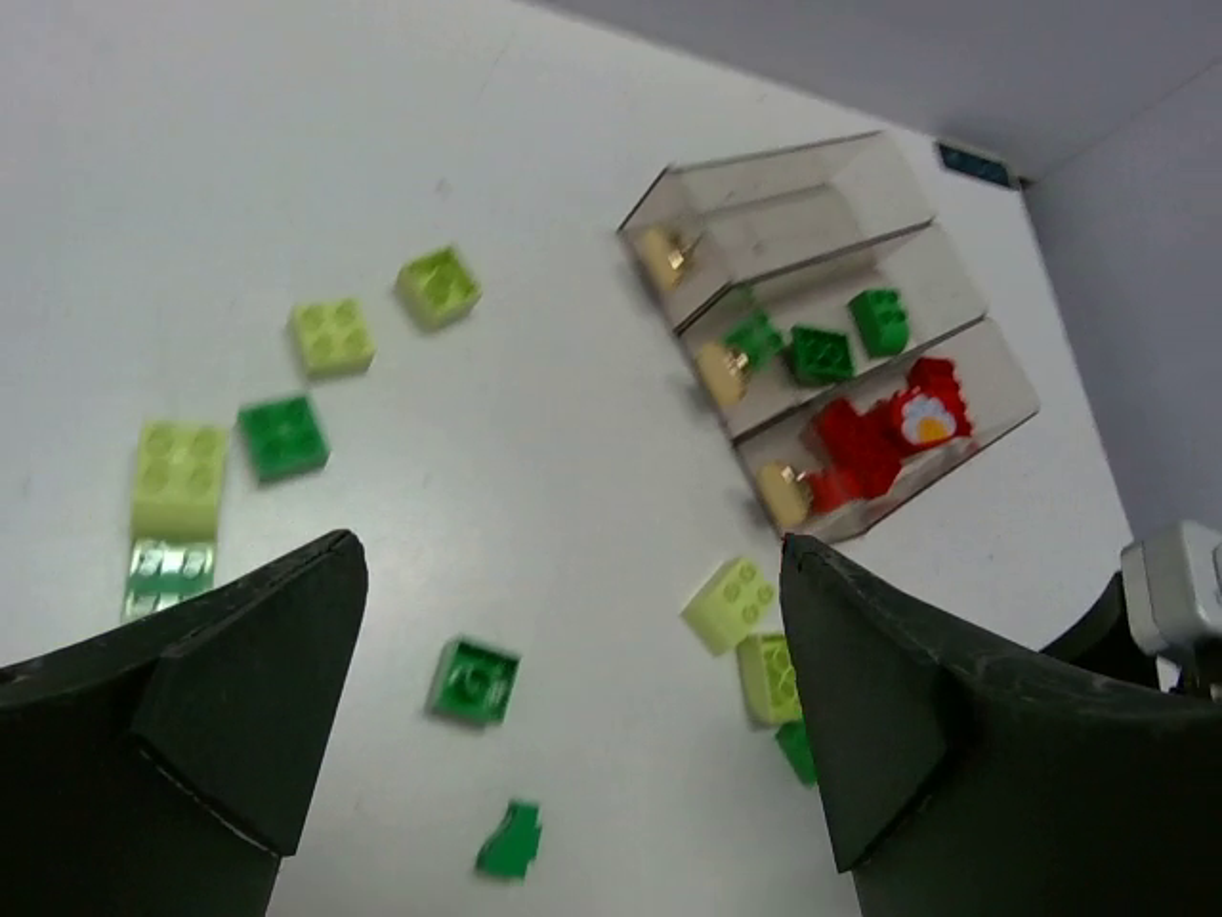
the green brick near x=440, y=291 depth value: 0.393 meters
the green lego near x=281, y=434 est. width: 0.031 meters
camera range to the green lego near x=281, y=434: 0.335 meters
width of the green brick near x=440, y=291 in scene: 0.038 meters
